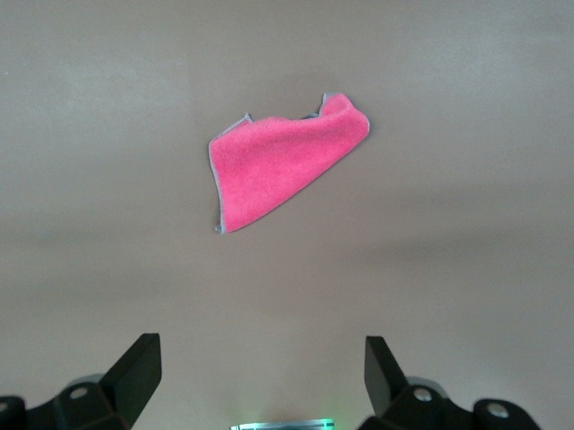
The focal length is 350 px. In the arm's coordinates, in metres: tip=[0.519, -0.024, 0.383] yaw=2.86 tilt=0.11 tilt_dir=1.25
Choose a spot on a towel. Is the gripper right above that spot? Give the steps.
Towel: pixel (264, 160)
Spot straight below the gripper: (280, 198)
Gap right in the image: about -0.024 m
Gap up in the image: about 0.059 m
Image right, in the arm's axes = (cos(yaw), sin(yaw)) = (cos(2.86), sin(2.86)) = (-0.961, 0.278)
Image up, in the arm's axes = (-sin(yaw), cos(yaw)) = (-0.278, -0.961)
Move = gap right * image right + gap up * image up = -0.024 * (-0.961, 0.278) + 0.059 * (-0.278, -0.961) = (0.007, -0.063) m
Goal = tip + move = (0.519, -0.024) + (0.007, -0.063) = (0.526, -0.087) m
Distance to move = sqrt(0.007^2 + (-0.063)^2) = 0.063 m
Lined up (within 0.02 m)? 0.063 >= 0.02, so no
